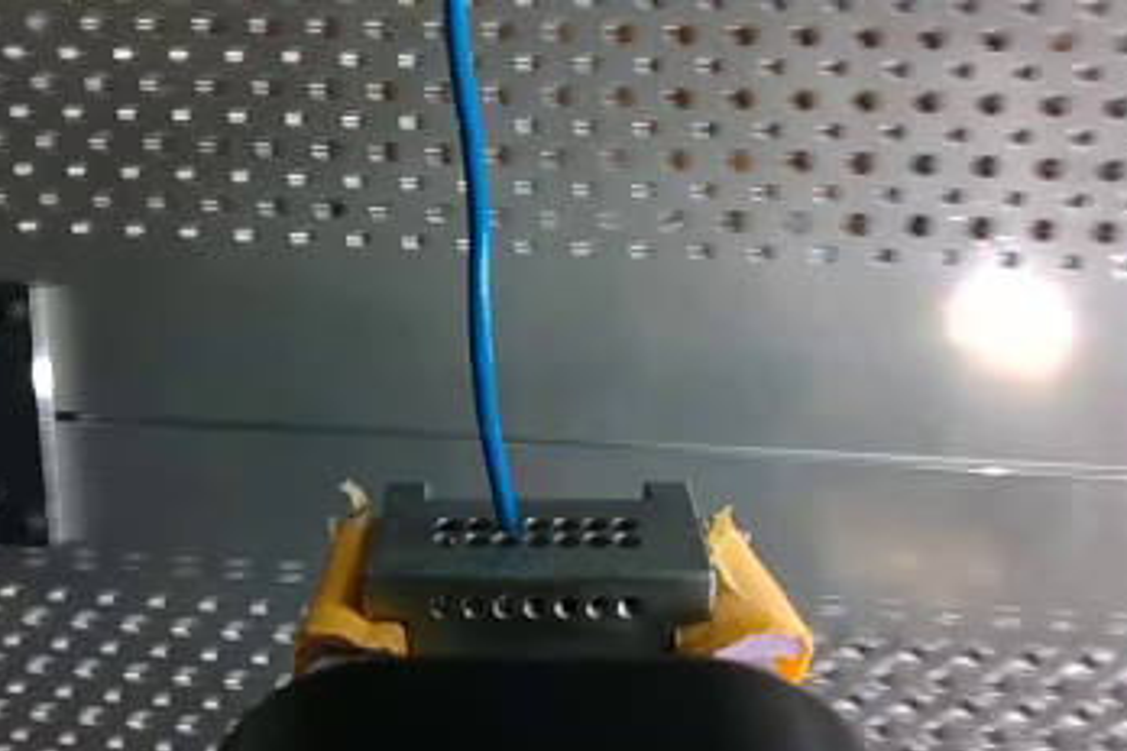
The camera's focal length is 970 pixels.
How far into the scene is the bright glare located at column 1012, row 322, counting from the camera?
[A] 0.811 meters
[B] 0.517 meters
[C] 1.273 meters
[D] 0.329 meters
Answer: D
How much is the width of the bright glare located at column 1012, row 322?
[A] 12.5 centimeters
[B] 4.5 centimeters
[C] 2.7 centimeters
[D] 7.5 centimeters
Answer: B
